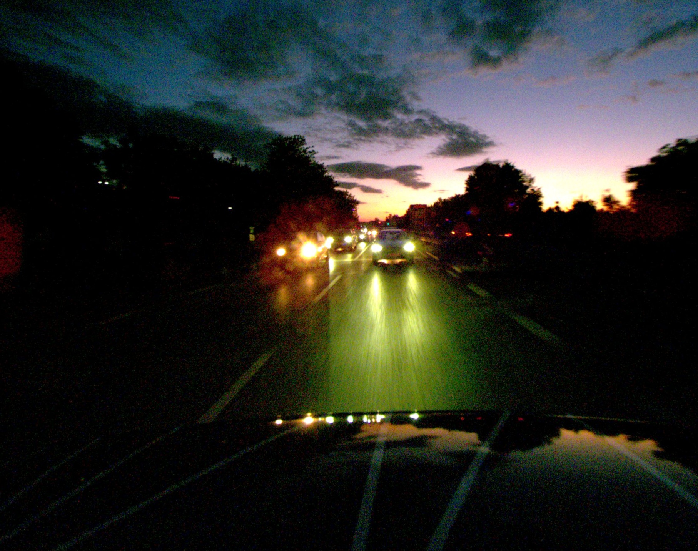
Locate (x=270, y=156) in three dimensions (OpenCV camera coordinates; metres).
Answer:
(-11.81, -17.98, 53.24)

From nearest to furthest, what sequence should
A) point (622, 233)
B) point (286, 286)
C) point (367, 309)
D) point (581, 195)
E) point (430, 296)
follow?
point (367, 309) < point (430, 296) < point (286, 286) < point (622, 233) < point (581, 195)

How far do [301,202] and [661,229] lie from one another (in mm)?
46219

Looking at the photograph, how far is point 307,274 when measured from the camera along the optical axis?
13.3 m

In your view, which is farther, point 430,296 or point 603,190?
point 603,190

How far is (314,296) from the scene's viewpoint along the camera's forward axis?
8958mm

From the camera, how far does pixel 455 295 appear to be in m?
7.98

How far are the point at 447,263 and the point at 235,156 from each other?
76050mm

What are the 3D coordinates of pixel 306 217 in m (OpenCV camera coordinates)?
(-6.81, -9.53, 57.53)

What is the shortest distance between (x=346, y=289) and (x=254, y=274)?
6179 mm

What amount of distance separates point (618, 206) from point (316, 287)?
30.2m

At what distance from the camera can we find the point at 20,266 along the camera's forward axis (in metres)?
19.5

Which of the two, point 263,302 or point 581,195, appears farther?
point 581,195

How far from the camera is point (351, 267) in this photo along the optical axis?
15038 millimetres

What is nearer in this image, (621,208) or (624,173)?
(624,173)

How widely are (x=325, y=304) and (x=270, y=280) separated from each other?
16.4 feet

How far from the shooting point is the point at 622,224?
26.0 m

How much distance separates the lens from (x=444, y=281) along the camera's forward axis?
10.0m

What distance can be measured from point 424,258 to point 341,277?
6325 millimetres

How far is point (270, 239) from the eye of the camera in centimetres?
4360

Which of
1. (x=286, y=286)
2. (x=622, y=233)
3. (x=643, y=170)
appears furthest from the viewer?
(x=622, y=233)

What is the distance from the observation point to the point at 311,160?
53157 millimetres

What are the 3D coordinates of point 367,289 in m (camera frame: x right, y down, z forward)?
(0.51, 0.38, 9.55)
